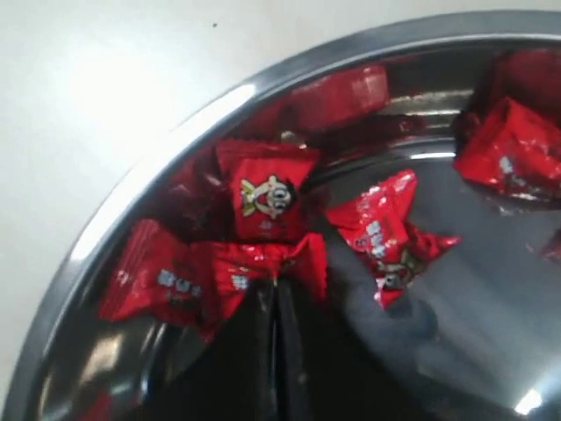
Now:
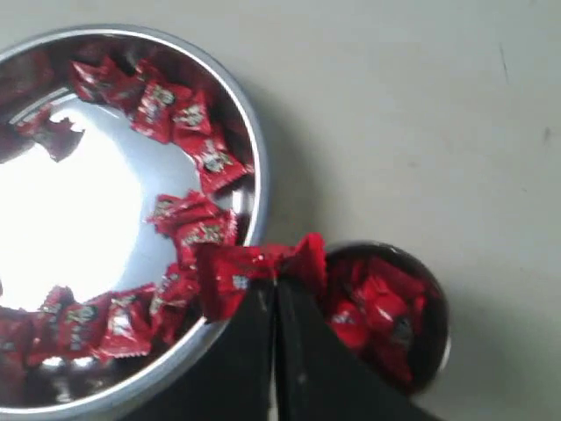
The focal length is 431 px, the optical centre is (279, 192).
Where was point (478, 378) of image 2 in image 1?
out of view
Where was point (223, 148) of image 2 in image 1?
out of view
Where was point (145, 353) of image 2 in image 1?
out of view
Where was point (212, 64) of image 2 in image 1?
out of view
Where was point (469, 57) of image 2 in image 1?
out of view
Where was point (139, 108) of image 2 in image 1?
out of view
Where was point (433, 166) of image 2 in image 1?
out of view
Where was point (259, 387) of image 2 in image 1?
on the gripper
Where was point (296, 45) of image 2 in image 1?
out of view
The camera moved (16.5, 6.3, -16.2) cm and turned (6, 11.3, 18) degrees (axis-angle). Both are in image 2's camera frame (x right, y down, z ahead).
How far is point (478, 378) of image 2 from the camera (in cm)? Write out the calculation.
Same point in image 1: out of view, so can't triangulate
Depth ≈ 23.0 cm
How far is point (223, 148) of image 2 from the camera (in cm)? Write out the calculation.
Same point in image 1: out of view, so can't triangulate
Depth ≈ 27.2 cm
